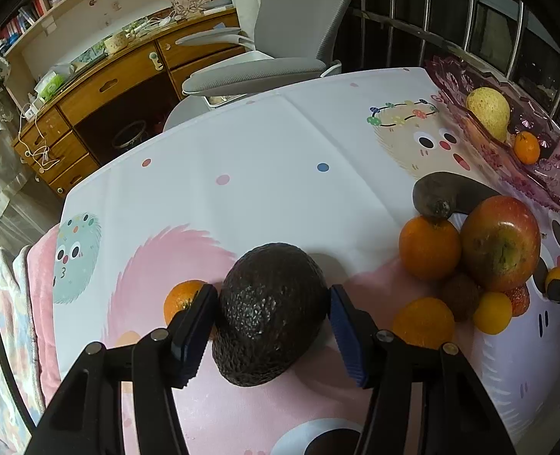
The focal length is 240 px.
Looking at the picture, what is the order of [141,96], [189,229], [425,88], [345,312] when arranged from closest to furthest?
[345,312], [189,229], [425,88], [141,96]

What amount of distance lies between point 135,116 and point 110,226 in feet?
4.281

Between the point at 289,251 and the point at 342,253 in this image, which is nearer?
the point at 289,251

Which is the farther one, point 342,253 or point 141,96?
point 141,96

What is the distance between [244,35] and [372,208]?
86.3 cm

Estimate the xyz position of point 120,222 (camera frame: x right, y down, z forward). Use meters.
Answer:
(-0.160, -0.006, 0.199)

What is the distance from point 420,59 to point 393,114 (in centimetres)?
40.8

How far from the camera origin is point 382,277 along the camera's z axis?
0.149m

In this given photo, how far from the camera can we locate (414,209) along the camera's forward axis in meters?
0.172

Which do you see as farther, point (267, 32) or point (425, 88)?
point (267, 32)

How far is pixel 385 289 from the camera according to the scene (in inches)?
5.68

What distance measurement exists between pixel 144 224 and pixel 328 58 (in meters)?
0.474

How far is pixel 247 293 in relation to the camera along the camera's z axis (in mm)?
101

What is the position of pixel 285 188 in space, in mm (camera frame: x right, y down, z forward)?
(5, -32, 195)

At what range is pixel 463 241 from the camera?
4.70 inches

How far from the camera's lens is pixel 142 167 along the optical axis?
23.6 centimetres

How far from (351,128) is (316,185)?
0.091 m

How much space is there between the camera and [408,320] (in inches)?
4.18

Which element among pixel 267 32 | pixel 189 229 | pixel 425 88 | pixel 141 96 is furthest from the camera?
pixel 141 96

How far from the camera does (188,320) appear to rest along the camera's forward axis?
3.31 inches

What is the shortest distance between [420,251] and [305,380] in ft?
0.342

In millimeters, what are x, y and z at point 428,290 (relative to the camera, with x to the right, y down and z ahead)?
(105, 44, 139)

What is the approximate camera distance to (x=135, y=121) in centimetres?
112.0
